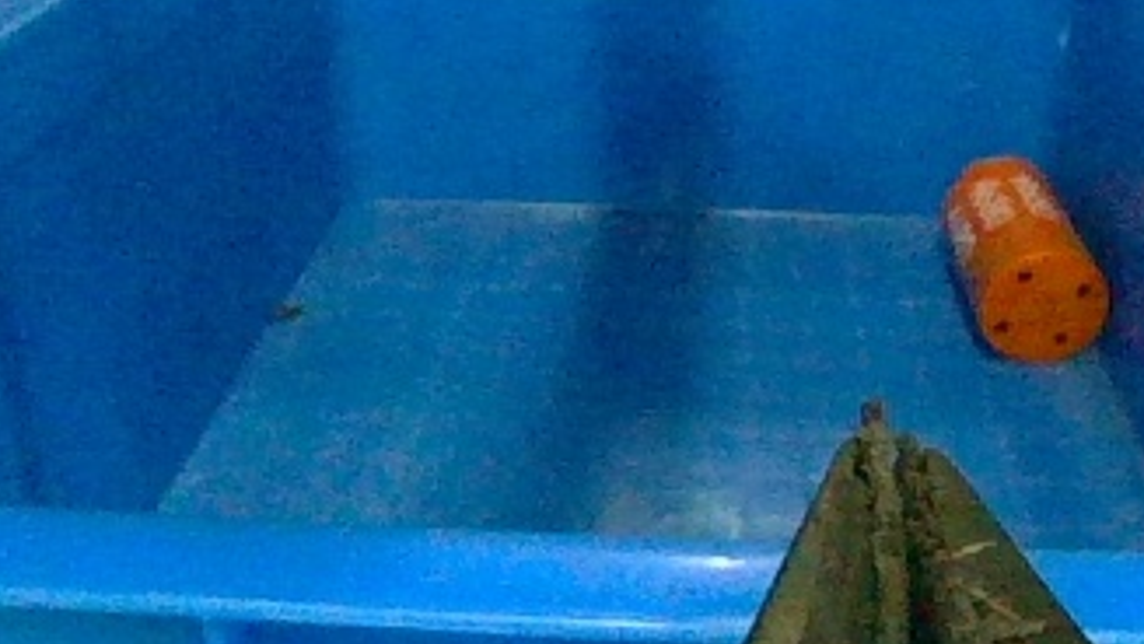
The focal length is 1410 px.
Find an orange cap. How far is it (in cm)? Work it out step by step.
Position in the image: (1026, 260)
Opposite edges: (959, 285), (1079, 238)
Apparent size = √((1079 − 959)² + (285 − 238)²) = 129 px
Actual size ≈ 4.5 cm
Depth = focal length × actual size / apparent size = 1410 × 4.5 / 129 = 49.2 cm
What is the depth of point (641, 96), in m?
0.568
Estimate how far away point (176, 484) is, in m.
0.420
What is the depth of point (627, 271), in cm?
54.2
